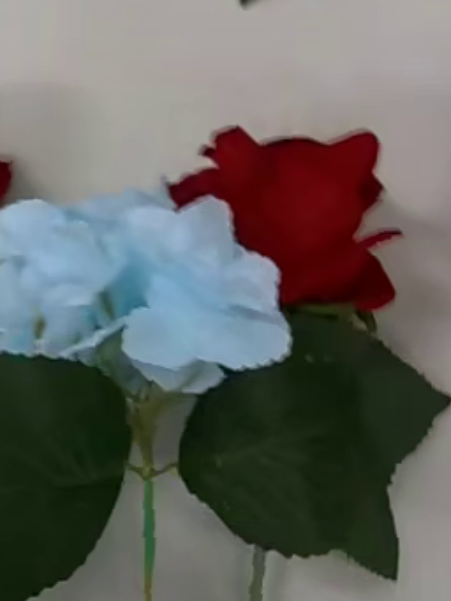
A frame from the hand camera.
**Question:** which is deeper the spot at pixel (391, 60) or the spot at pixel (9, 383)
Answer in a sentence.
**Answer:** My answer is the spot at pixel (391, 60).

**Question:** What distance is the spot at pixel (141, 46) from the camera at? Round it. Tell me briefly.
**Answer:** 35 centimeters.

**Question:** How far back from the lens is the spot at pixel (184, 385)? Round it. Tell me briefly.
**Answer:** Estimated at 24 centimeters.

